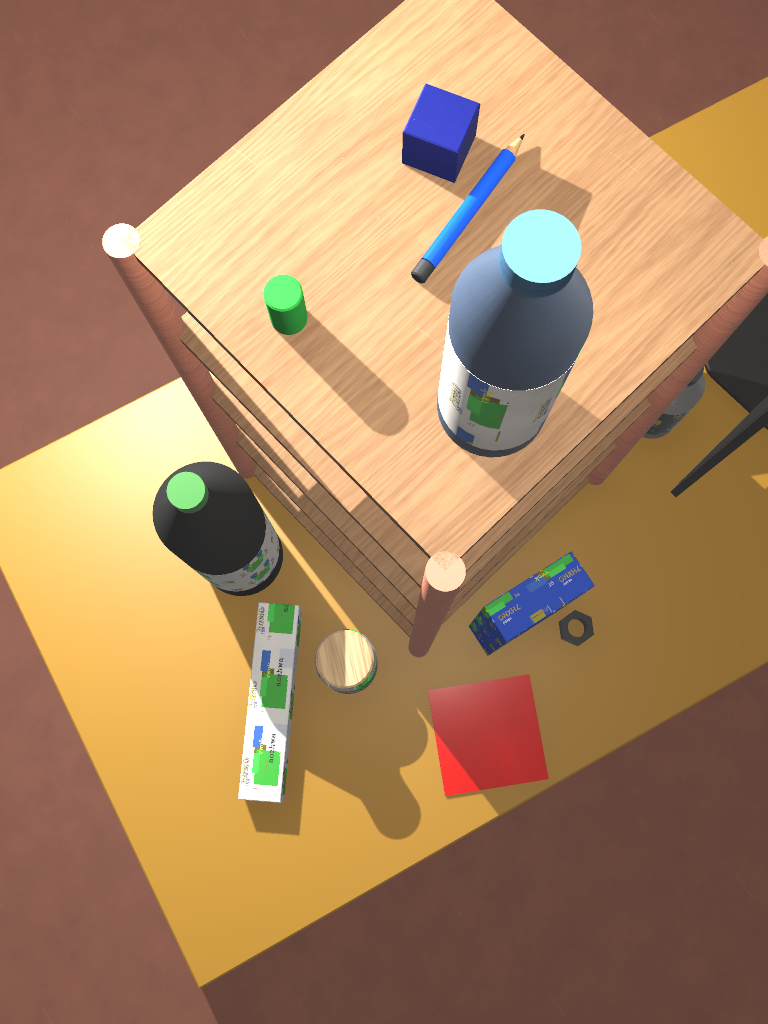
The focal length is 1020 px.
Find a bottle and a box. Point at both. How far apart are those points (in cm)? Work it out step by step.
Bottle: at (218, 528), depth ~ 83.9 cm
Box: at (270, 703), depth ~ 102.9 cm
Difference across the image ~ 18.1 cm
Depth difference = 102.9 - 83.9 = 19.0 cm
Straight-line distance = sqrt(difference across the image**2 + depth difference**2) = sqrt(18.1**2 + 19.0**2) = 26.2 cm
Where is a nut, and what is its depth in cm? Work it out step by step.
Location: (583, 620)
Edge pixels: (562, 638), (590, 617)
Size in pixels = sqrt((590 - 562)**2 + (638 - 617)**2) = 35 px
Actual size ~ 3.7 cm
Distance = focal length * actual size / size in pixels = 1020 * 3.7 / 35 = 107.8 cm
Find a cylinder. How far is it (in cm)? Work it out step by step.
Location: (285, 304)
Edge pixels: (268, 309), (303, 299)
Size in pixels = sqrt((303 - 268)**2 + (309 - 299)**2) = 36 px
Actual size ~ 2.0 cm
Distance = focal length * actual size / size in pixels = 1020 * 2.0 / 36 = 56.7 cm
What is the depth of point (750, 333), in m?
1.14
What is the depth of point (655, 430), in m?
1.09
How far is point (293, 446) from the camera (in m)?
0.70
